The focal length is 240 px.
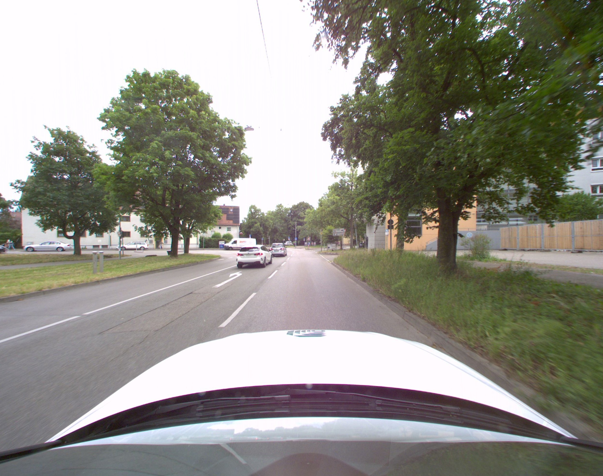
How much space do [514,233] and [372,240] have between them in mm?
17143

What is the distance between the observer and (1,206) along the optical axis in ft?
61.3

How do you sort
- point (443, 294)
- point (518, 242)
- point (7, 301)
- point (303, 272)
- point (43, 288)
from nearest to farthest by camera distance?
1. point (443, 294)
2. point (7, 301)
3. point (43, 288)
4. point (303, 272)
5. point (518, 242)

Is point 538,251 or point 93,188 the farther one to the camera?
point 93,188

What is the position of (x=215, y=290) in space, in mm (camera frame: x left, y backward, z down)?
(2954, -8070, 1788)

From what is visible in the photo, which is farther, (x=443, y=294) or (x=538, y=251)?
(x=538, y=251)

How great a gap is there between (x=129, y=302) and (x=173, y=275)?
21.1ft

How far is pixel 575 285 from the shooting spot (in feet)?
19.2

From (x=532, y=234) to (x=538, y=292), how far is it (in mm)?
20490

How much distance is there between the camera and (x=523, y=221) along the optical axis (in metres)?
28.6

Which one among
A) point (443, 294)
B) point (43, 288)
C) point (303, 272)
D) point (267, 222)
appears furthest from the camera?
point (267, 222)

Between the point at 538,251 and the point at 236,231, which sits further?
the point at 236,231

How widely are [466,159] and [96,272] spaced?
16.7 meters

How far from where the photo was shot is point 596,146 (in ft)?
6.93

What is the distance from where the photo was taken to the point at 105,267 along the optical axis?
14884 millimetres

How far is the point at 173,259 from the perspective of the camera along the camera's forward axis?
63.8 ft

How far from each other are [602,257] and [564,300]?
15247 millimetres

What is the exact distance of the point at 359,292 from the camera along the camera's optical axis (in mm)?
7239

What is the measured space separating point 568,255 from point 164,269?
25.6 metres

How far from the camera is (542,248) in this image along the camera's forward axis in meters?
18.7

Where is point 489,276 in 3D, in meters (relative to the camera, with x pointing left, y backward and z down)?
(-5.67, -7.07, 1.14)

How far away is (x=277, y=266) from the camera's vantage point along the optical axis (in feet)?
52.0

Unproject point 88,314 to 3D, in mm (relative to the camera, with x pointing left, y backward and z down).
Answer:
(4947, -5467, 1749)
